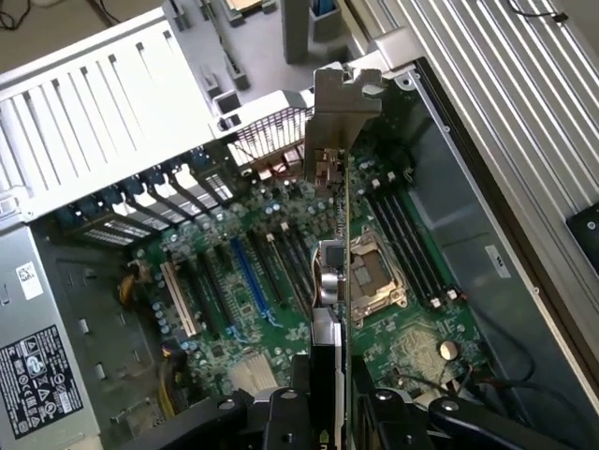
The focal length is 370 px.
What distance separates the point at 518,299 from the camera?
29.3cm

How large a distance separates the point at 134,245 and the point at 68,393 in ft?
0.639

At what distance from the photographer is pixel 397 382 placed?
398mm

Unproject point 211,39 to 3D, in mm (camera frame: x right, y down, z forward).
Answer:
(-114, -248, 479)

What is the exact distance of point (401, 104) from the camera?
334 millimetres

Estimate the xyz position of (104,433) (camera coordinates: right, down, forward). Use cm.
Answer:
(-13.9, 14.6, 26.1)

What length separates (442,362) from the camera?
1.317ft

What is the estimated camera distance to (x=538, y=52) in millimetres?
482

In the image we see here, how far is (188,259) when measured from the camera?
42.3 centimetres

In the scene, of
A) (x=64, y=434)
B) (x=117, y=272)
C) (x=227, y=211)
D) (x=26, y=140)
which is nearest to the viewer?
(x=64, y=434)

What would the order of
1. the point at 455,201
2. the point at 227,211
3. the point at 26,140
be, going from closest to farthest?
the point at 455,201 → the point at 227,211 → the point at 26,140

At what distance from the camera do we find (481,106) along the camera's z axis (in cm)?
47.3

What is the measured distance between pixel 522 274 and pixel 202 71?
421mm

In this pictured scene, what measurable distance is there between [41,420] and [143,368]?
0.101 metres

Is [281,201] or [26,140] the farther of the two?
[26,140]

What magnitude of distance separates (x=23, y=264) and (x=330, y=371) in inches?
10.64

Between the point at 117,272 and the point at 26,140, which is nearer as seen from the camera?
the point at 117,272

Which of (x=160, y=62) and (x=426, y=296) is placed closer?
(x=426, y=296)

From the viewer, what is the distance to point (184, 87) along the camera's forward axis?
0.479 m

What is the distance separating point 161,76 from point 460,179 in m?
0.399

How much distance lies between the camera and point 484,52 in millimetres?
483

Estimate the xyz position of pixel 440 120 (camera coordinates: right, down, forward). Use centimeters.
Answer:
(11.2, -8.6, 28.9)

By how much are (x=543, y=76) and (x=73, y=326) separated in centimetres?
59.8
